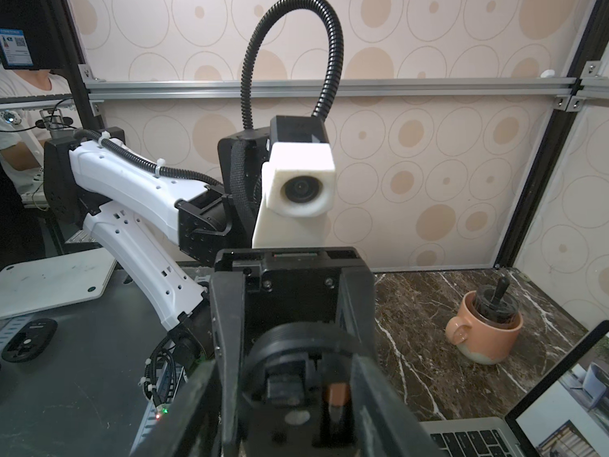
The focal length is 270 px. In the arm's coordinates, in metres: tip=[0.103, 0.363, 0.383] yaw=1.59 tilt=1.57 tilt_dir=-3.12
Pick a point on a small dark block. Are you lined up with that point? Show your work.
Small dark block: at (282, 387)
Where the gripper would land if lowered straight down: (286, 391)
Offset right in the image ~ -0.002 m
Offset up in the image ~ 0.002 m
Image right, in the arm's axes = (cos(yaw), sin(yaw)) = (cos(1.59), sin(1.59)) = (-0.019, 1.000)
Image up, in the arm's axes = (-sin(yaw), cos(yaw)) = (-1.000, -0.019)
Move = offset right * image right + offset up * image up = -0.002 * (-0.019, 1.000) + 0.002 * (-1.000, -0.019) = (-0.002, -0.002) m
New position = tip + move = (0.103, 0.363) + (-0.002, -0.002) = (0.101, 0.361) m
Distance to move = sqrt((-0.002)**2 + (-0.002)**2) = 0.003 m
Lined up (within 0.02 m)? 0.003 < 0.02, so yes
